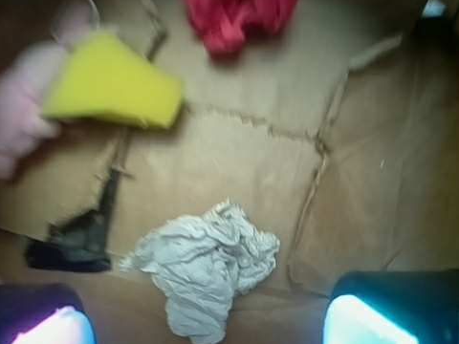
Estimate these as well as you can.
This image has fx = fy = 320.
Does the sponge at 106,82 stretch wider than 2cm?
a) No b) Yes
b
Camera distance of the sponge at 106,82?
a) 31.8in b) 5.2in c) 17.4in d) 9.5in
b
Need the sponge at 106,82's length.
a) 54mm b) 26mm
a
